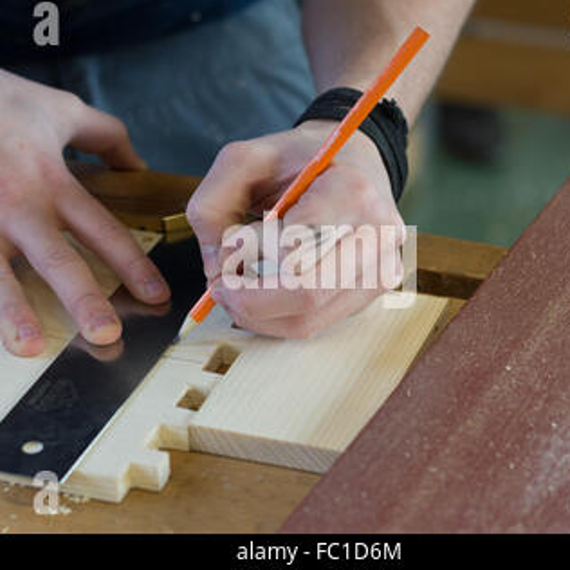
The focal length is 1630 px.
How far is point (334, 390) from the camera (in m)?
0.610
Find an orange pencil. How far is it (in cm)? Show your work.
Pixel: (327, 154)
Endpoints: (179, 338), (424, 31)
Span in the image = √((424 − 179)² + (338 − 31)²) = 393 px
Actual span ≈ 15.5 cm
Distance from the camera = focal length × actual span ÷ span in the image = 1630 × 15.5 ÷ 393 = 64.3 cm
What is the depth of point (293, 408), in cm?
59.9
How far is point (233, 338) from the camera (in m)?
0.642
